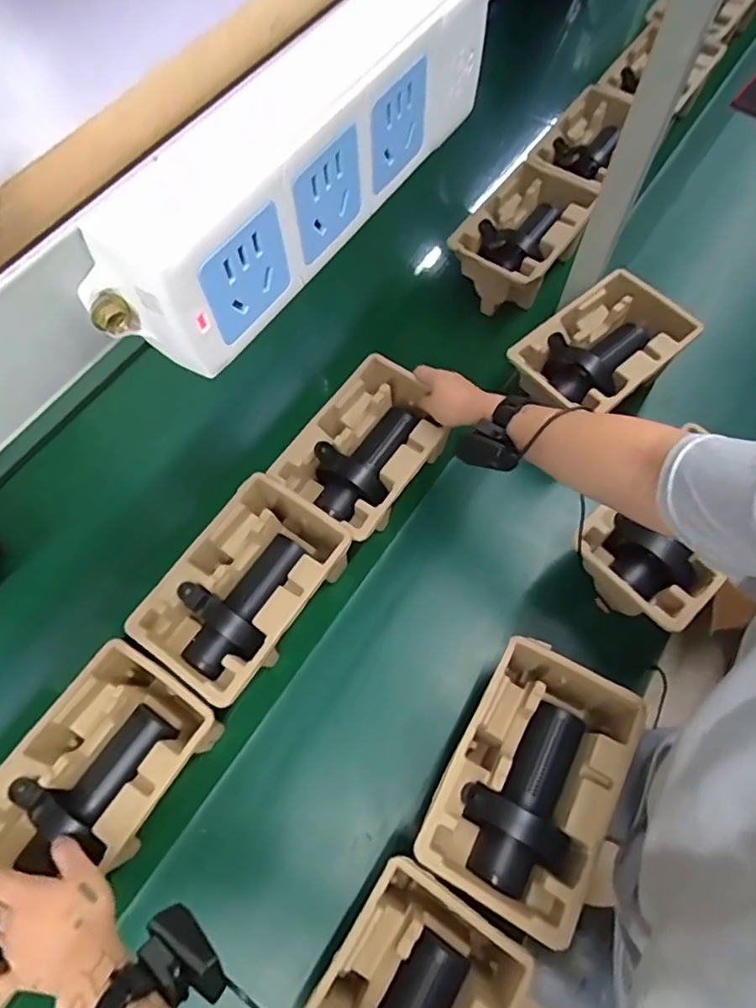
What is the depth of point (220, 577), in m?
0.62
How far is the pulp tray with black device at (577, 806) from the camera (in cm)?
57.1
